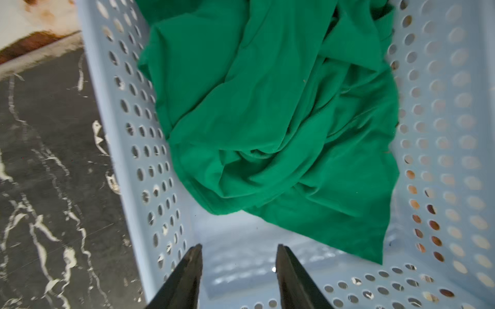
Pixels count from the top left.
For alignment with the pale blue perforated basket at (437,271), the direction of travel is right.
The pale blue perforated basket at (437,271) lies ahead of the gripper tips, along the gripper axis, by 4.4 cm.
